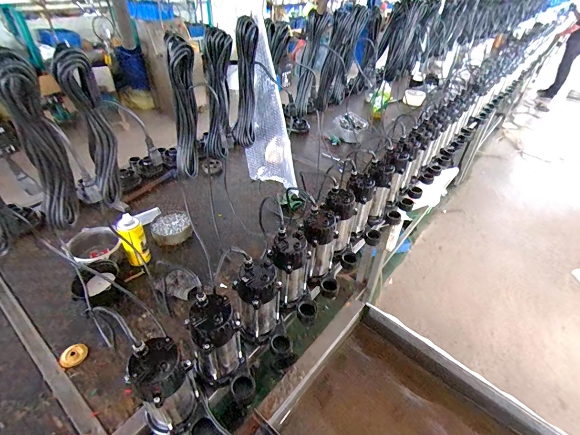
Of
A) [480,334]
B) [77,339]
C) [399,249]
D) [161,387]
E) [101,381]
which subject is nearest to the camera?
[161,387]

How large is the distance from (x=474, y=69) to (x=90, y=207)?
269.4 cm

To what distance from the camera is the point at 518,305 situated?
6.357ft

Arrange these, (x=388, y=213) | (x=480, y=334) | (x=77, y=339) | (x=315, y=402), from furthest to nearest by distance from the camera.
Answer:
(x=480, y=334), (x=388, y=213), (x=315, y=402), (x=77, y=339)

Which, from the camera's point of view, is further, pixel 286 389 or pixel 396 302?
pixel 396 302

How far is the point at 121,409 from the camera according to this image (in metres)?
0.675

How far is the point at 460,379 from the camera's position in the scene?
805mm

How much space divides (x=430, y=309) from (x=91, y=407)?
1.747 meters

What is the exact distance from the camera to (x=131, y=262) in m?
0.966

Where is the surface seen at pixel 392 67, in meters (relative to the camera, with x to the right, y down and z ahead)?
(0.509, -0.741, 1.545)

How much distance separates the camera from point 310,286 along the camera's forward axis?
0.934m

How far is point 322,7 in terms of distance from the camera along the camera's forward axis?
39.49 inches

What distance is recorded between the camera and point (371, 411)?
81.3 centimetres

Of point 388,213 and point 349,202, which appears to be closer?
point 349,202

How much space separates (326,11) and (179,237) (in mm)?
899

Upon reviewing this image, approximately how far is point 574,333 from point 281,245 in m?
2.008

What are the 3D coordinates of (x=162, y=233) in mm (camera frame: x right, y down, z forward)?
(-429, 54, 1049)

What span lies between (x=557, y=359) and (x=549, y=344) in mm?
91

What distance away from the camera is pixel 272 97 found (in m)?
0.976

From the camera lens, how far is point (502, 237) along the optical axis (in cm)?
239.6

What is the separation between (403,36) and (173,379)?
1.655 meters

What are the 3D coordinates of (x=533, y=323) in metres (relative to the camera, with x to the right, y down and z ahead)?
(1.438, 0.624, 1.841)

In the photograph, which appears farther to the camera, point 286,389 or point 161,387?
point 286,389
